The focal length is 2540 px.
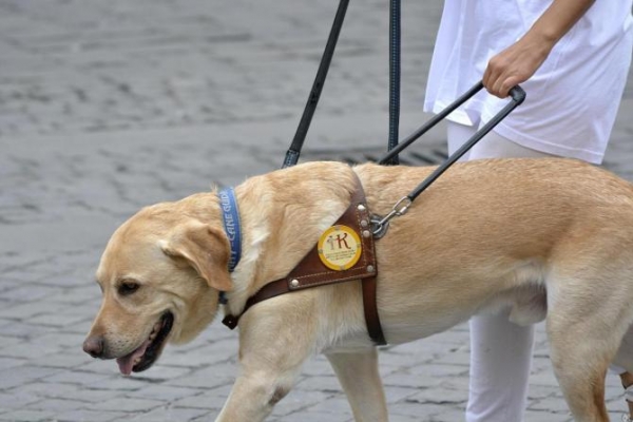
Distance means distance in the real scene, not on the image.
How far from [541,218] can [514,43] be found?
0.66 m

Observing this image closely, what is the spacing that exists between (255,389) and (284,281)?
0.33 meters

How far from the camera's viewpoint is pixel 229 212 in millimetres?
7691

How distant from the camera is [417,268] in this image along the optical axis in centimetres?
766

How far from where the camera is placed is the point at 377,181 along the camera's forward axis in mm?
7891

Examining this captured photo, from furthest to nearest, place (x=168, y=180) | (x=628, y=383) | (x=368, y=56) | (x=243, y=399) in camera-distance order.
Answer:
(x=368, y=56) > (x=168, y=180) > (x=628, y=383) > (x=243, y=399)

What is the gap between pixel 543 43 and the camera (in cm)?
763

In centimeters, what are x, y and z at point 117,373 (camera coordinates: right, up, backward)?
(-88, -72, -1127)

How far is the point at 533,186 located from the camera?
7660mm

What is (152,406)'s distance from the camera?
1047 cm

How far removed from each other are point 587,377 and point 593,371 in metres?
0.03

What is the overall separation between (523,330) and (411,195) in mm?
1358

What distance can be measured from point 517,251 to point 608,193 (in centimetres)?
32

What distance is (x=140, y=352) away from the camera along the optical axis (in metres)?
7.68

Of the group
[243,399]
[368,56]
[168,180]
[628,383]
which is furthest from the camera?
[368,56]

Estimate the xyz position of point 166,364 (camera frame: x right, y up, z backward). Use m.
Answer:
(-0.68, -0.70, -11.55)

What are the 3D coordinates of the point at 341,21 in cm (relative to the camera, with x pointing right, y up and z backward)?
(8, 64, -855)

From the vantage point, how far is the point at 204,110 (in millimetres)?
21406

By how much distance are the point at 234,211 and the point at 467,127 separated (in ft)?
4.47

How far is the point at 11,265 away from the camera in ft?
47.6

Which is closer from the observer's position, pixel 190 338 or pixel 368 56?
pixel 190 338

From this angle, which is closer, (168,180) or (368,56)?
(168,180)
